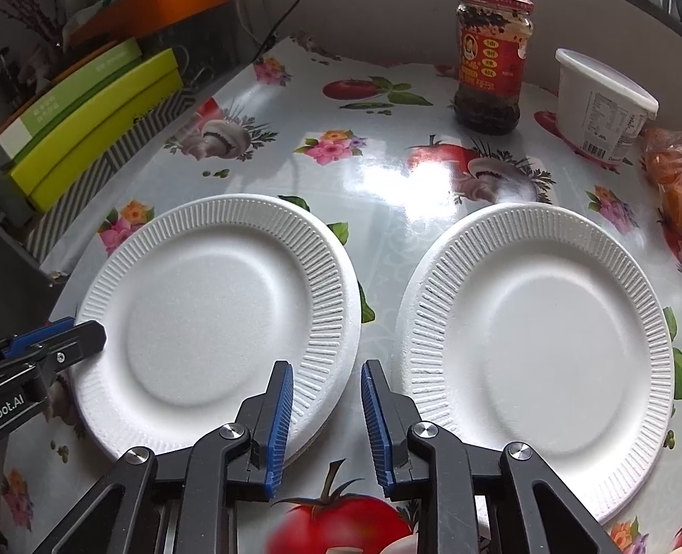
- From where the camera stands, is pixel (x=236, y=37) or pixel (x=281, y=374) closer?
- The closer one is pixel (x=281, y=374).
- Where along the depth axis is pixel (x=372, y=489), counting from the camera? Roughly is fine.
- Looks like 11 cm.
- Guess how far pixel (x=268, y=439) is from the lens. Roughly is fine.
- About 7 cm from the camera.
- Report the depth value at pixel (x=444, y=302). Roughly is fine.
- Estimated at 14 cm.
